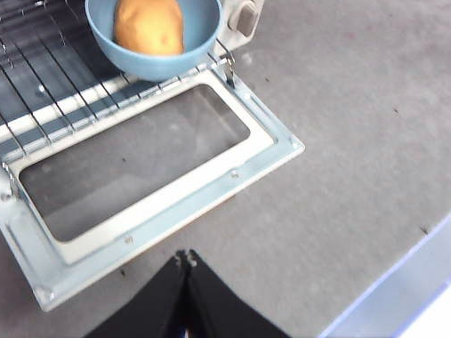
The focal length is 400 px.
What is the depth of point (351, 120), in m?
0.495
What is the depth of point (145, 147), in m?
0.448
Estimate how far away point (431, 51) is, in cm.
56.9
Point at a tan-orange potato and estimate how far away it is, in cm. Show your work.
Position in the image: (149, 18)
Opposite edges: (115, 18), (182, 18)
Size in the image = 182 - 115 = 67 px
True size ≈ 6.1 cm
Depth = focal length · true size / size in the image = 400 · 6.1 / 67 = 36.4 cm
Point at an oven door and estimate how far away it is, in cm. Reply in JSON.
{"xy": [144, 168], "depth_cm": 43.5}
